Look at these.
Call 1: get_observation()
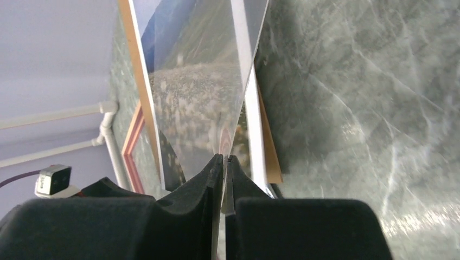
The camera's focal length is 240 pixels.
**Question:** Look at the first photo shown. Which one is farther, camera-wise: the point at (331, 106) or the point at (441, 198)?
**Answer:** the point at (331, 106)

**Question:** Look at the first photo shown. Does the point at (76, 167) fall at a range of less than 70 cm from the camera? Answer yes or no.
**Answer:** no

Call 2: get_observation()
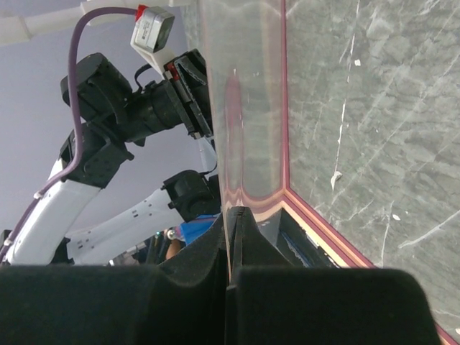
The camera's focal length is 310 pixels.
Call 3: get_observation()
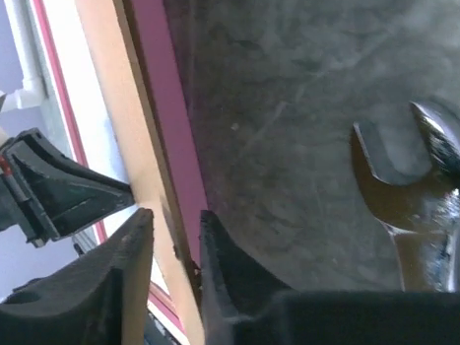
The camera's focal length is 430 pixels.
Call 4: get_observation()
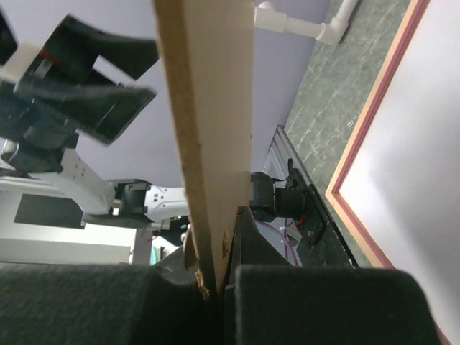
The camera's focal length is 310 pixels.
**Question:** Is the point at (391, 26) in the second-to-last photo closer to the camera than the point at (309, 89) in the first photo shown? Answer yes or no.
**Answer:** yes

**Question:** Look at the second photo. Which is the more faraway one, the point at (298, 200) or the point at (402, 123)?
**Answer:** the point at (298, 200)

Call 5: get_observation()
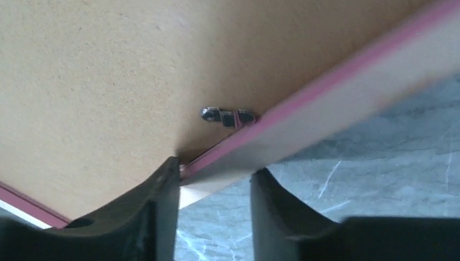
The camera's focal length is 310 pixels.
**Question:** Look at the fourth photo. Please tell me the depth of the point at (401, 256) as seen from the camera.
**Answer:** approximately 38.6 cm

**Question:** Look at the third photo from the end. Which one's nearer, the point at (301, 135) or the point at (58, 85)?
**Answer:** the point at (301, 135)

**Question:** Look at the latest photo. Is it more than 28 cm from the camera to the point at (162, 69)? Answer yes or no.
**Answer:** no

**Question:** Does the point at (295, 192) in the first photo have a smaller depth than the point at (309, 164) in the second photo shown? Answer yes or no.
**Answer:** yes

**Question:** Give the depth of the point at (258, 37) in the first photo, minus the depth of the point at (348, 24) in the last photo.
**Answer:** 12.0 cm

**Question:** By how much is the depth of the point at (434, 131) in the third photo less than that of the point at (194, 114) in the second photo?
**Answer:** 26.8 cm

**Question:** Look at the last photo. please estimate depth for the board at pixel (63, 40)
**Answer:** approximately 12.0 cm

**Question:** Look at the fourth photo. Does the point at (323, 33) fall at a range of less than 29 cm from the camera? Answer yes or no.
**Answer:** no

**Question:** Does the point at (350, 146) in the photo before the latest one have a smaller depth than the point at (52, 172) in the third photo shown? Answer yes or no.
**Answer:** no

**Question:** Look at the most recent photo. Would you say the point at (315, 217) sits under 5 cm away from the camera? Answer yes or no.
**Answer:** no

